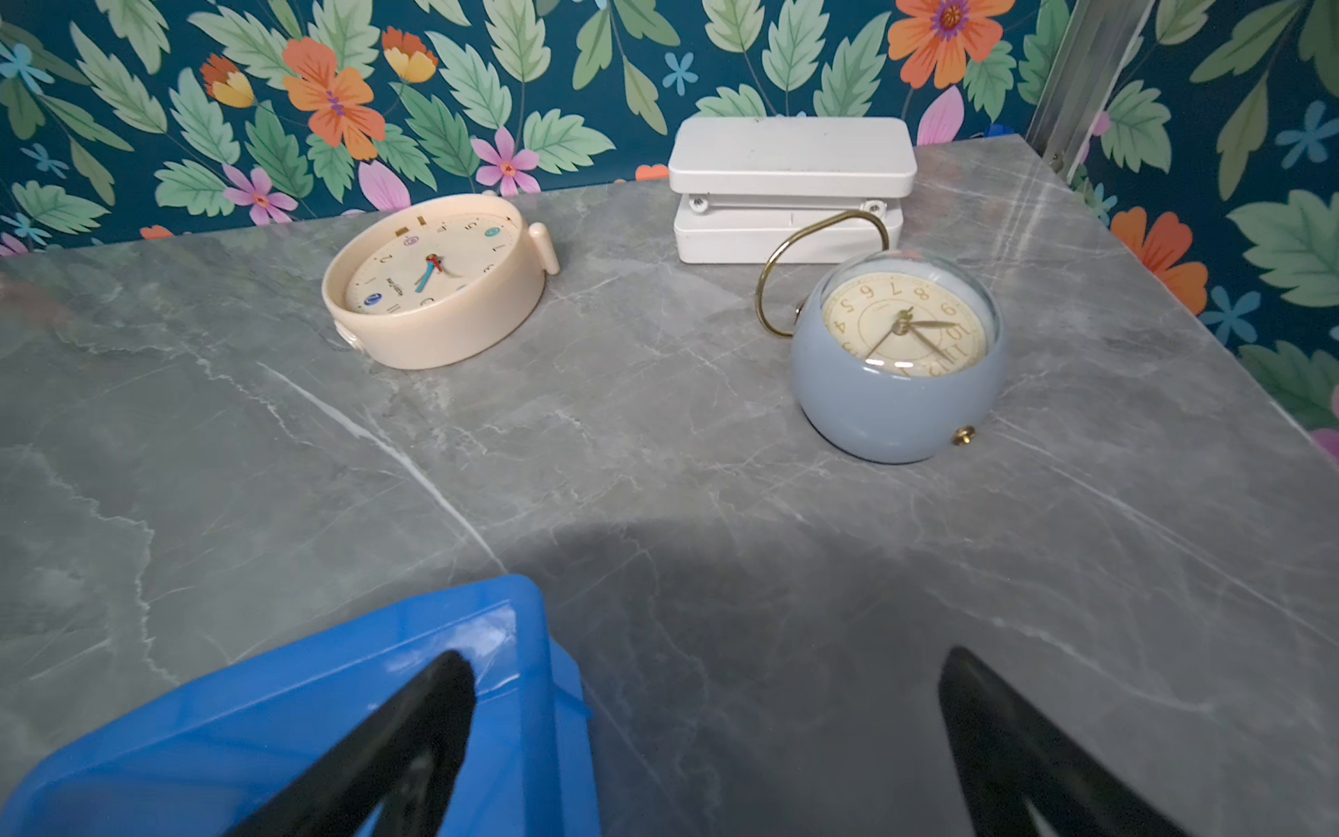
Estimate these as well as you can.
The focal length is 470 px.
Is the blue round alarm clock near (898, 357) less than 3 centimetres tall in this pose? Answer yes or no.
no
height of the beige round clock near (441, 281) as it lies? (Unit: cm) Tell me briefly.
Its top is 3.9 centimetres up.
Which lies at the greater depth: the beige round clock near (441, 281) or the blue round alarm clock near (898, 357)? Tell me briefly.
The beige round clock is farther.
